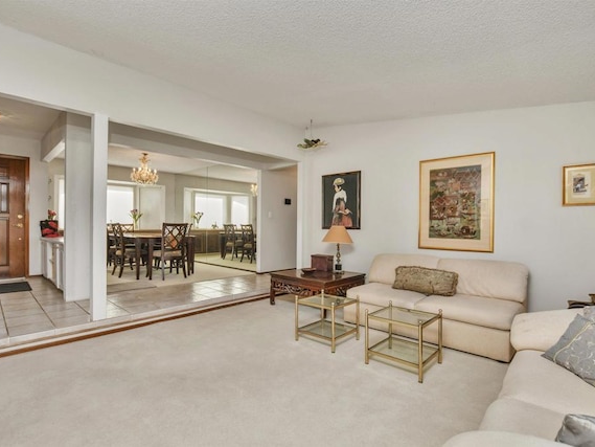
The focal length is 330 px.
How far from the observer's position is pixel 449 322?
298cm

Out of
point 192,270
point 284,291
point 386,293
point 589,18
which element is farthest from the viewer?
point 192,270

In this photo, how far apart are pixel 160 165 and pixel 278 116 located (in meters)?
4.14

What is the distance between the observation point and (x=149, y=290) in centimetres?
471

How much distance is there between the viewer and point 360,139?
4.88m

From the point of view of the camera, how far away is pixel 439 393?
2218 millimetres

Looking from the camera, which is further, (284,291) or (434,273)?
(284,291)

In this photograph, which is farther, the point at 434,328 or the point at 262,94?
the point at 262,94

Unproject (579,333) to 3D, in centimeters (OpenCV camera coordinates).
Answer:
(153, 60, 183)

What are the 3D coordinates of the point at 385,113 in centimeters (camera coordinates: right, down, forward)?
(114, -143, 431)

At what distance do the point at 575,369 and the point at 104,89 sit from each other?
420cm

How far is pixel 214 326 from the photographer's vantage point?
3.48 meters

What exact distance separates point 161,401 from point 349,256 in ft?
11.4

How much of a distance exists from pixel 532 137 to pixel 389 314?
2564mm

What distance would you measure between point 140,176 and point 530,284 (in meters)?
6.76

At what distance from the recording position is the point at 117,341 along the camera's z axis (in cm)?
297

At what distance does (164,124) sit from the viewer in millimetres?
3652

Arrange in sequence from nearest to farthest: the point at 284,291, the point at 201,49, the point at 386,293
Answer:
the point at 201,49
the point at 386,293
the point at 284,291

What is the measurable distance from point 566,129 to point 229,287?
4.60 meters

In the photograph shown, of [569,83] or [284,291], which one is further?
[284,291]

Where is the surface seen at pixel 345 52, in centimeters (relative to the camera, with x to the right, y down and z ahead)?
(41, -148, 285)

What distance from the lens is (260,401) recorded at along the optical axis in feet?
6.76

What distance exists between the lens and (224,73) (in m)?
3.35
